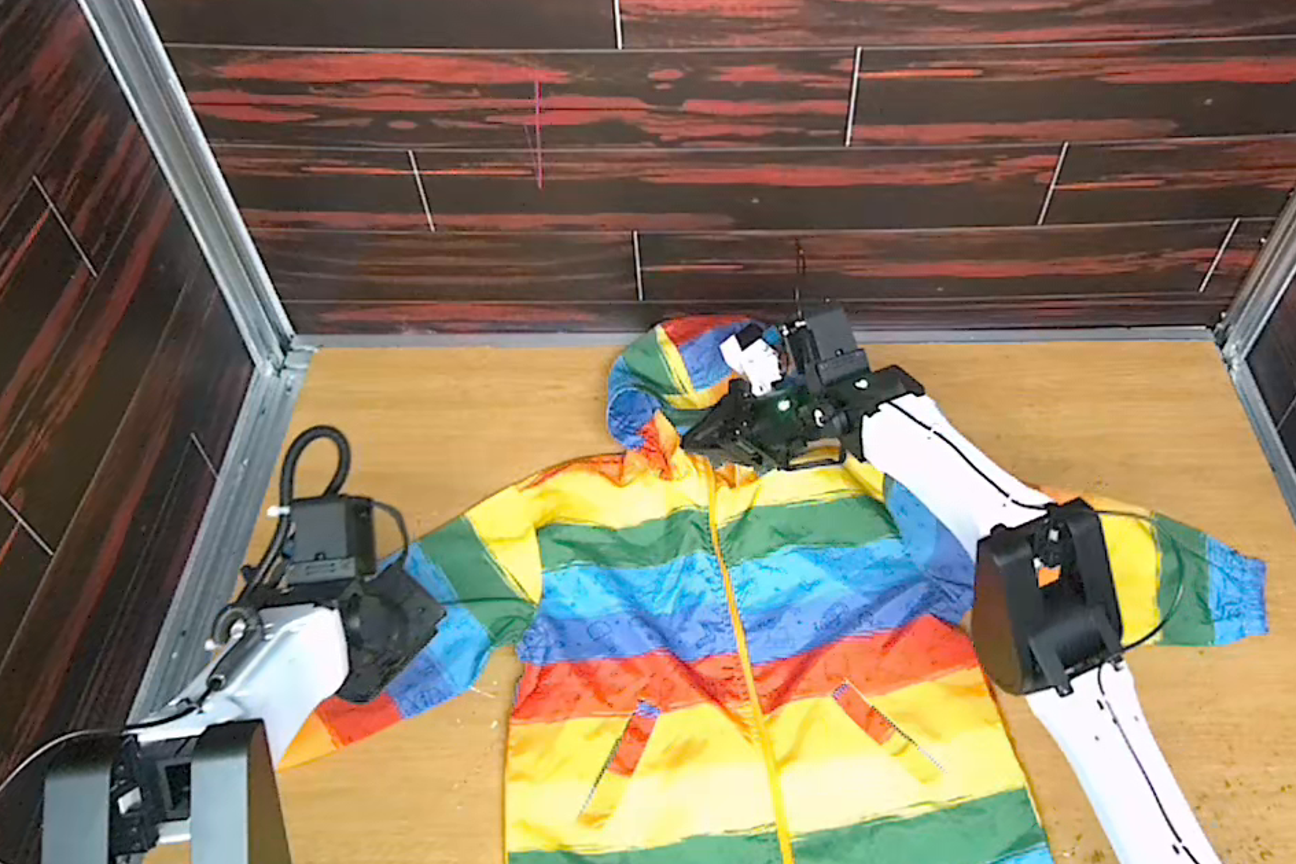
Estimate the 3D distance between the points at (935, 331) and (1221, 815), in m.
0.607
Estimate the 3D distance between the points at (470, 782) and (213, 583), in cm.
38.0
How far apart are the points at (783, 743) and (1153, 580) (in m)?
0.420
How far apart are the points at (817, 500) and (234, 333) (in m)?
0.718
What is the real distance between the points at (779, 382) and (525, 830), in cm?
48.4
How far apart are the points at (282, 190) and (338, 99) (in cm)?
14.2
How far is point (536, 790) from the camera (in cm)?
87.8
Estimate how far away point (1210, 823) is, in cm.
86.5
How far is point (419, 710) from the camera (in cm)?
92.7
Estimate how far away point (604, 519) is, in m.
1.048
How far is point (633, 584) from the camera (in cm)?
100.6
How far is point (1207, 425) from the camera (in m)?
1.132
